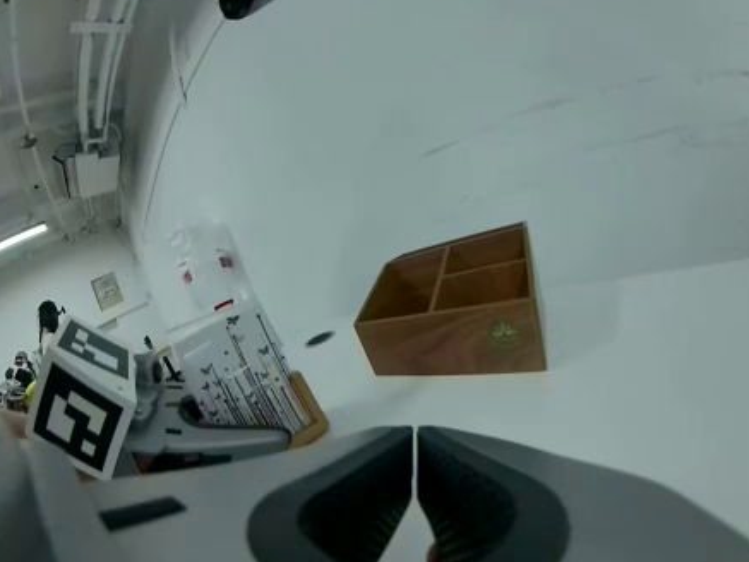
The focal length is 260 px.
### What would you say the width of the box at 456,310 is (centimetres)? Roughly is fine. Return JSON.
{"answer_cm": 19}

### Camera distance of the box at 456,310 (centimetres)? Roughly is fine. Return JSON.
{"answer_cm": 23}

